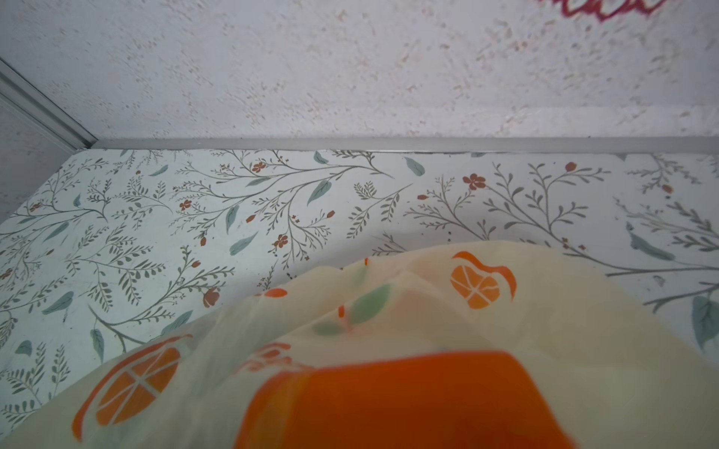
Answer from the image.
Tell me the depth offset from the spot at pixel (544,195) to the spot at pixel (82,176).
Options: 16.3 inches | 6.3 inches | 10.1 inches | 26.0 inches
6.3 inches

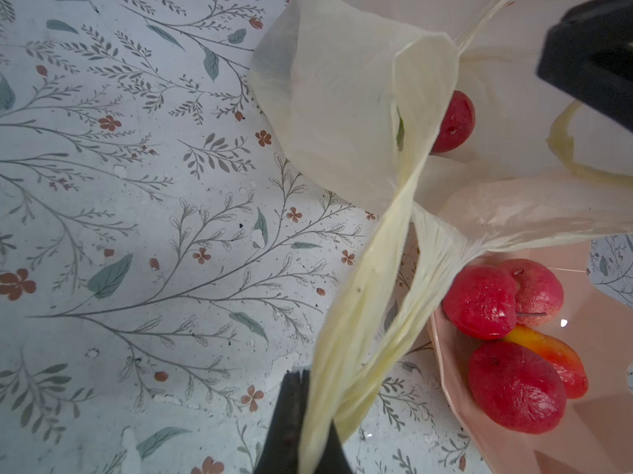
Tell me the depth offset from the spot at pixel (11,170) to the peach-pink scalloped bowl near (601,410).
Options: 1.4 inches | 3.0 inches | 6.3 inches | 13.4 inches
3.0 inches

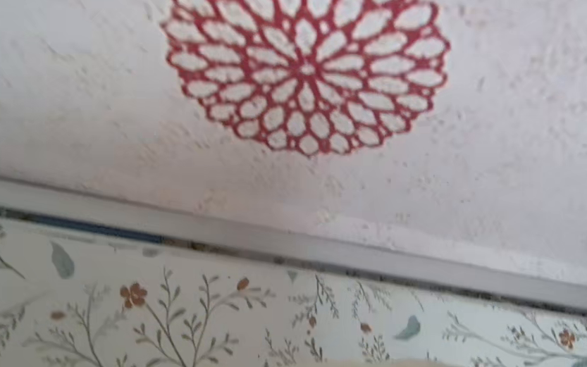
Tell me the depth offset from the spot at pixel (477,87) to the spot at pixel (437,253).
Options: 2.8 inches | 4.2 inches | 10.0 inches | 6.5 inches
6.5 inches

